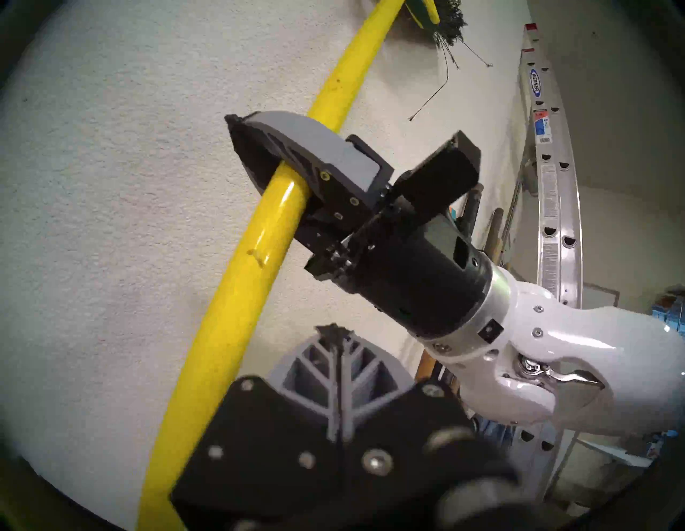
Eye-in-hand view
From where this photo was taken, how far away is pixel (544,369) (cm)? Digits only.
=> 15.3
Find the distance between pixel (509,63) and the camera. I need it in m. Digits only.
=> 0.873
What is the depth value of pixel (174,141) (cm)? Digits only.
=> 20.2
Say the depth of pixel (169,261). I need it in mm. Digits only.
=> 222
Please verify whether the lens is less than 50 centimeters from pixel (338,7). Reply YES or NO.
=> YES
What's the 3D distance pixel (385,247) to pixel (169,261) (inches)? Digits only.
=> 7.8
